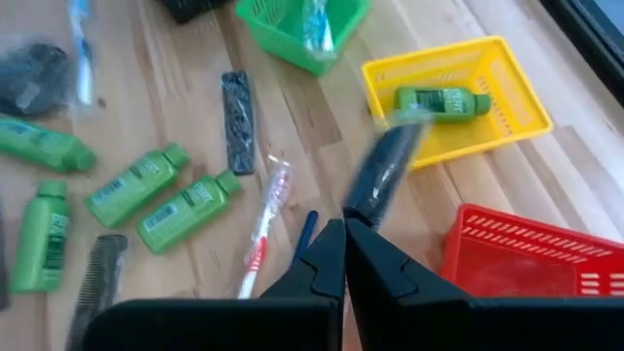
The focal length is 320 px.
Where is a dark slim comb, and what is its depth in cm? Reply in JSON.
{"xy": [98, 289], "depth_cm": 28.0}
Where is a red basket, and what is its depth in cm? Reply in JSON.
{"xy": [514, 256], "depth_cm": 30.2}
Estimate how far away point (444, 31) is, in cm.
39.7
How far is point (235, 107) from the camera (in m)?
0.347
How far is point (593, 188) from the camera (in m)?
0.328
